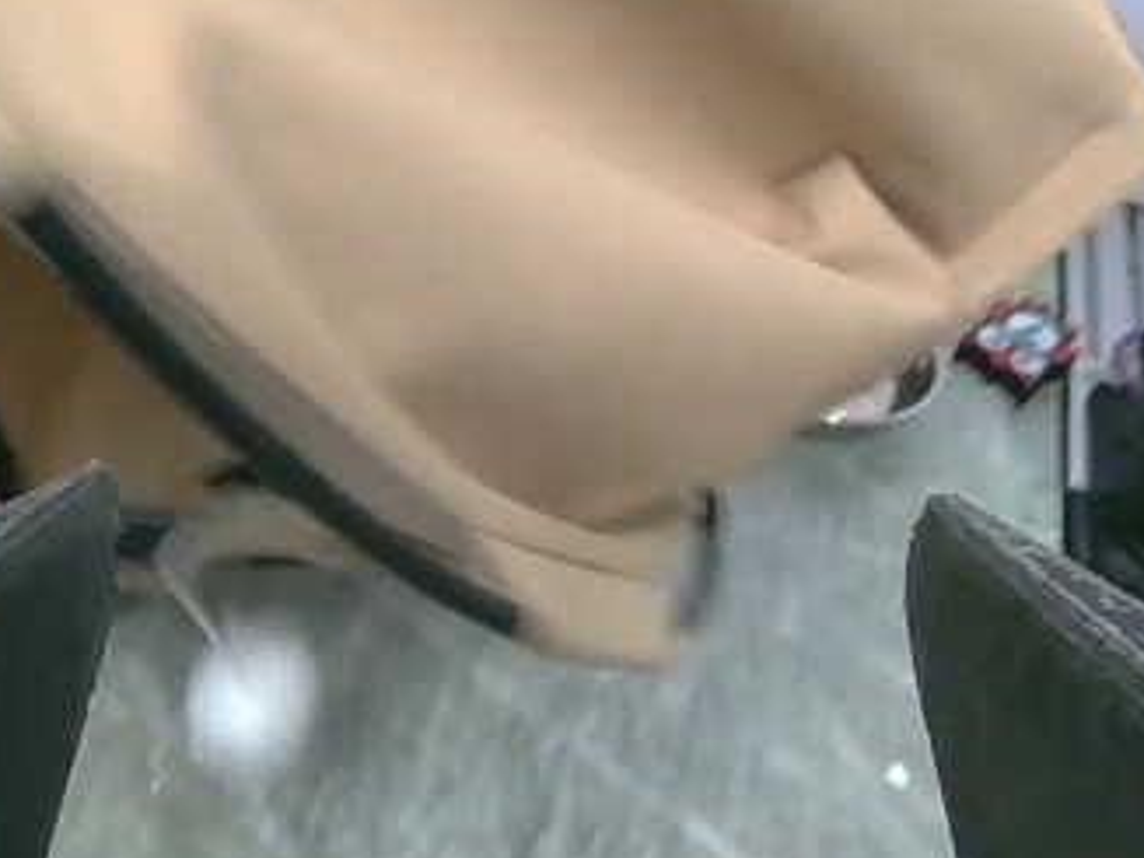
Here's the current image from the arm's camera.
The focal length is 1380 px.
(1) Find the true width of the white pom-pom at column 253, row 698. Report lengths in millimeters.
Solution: About 52 millimeters
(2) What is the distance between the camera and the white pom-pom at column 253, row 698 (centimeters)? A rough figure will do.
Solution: About 56 centimeters
